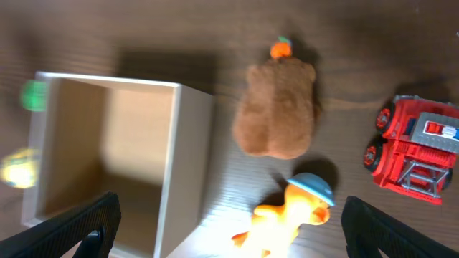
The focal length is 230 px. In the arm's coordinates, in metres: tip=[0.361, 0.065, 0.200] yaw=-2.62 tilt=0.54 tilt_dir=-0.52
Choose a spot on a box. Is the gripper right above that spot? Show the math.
Box: pixel (120, 132)
Spot straight below the gripper: (276, 160)
Offset right in the image ≈ -0.241 m
Offset up in the image ≈ 0.036 m
Image right, in the arm's axes = (cos(yaw), sin(yaw)) = (cos(-2.62), sin(-2.62)) = (-0.867, -0.498)
Image up, in the arm's axes = (-sin(yaw), cos(yaw)) = (0.498, -0.867)
Move = offset right × image right + offset up × image up = -0.241 × (-0.867, -0.498) + 0.036 × (0.498, -0.867) = (0.227, 0.089) m
New position = tip + move = (0.361, 0.065) + (0.227, 0.089) = (0.588, 0.154) m
Length of the move = √(0.227² + 0.089²) = 0.244 m
Lined up (within 0.02 m)? 0.244 ≥ 0.02, so no
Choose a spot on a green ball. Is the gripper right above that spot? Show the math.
Green ball: pixel (34, 92)
Spot straight below the gripper: (276, 160)
Offset right in the image ≈ -0.395 m
Offset up in the image ≈ 0.101 m
Image right, in the arm's axes = (cos(yaw), sin(yaw)) = (cos(-2.62), sin(-2.62)) = (-0.867, -0.498)
Image up, in the arm's axes = (-sin(yaw), cos(yaw)) = (0.498, -0.867)
Move = offset right × image right + offset up × image up = -0.395 × (-0.867, -0.498) + 0.101 × (0.498, -0.867) = (0.393, 0.109) m
New position = tip + move = (0.361, 0.065) + (0.393, 0.109) = (0.754, 0.174) m
Length of the move = √(0.393² + 0.109²) = 0.408 m
Lined up (within 0.02 m)? 0.408 ≥ 0.02, so no
